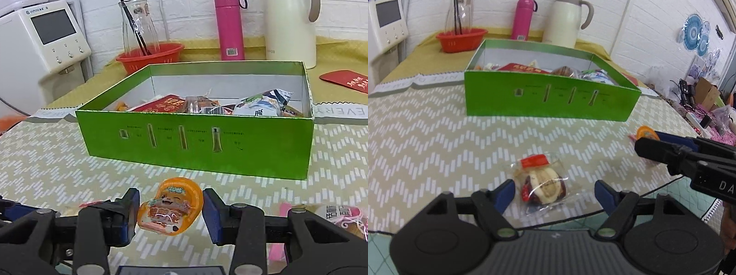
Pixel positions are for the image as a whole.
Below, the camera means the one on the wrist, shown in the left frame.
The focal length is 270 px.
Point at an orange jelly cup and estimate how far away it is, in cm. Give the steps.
Pixel: (171, 209)
Endpoints: (151, 231), (195, 183)
Span in pixels = √((195 − 151)² + (231 − 183)²) = 65 px
Physical span ≈ 3.5 cm
Distance = focal length × physical span ÷ span in pixels = 270 × 3.5 ÷ 65 = 14.5 cm
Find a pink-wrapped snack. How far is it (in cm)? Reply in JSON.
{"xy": [351, 219], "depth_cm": 14.4}
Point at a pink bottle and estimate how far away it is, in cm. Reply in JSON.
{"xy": [229, 25], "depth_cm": 63.0}
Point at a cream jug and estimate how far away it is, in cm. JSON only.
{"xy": [289, 16], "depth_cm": 53.2}
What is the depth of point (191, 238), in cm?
20.9
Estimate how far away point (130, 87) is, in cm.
44.4
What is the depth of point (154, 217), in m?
0.13
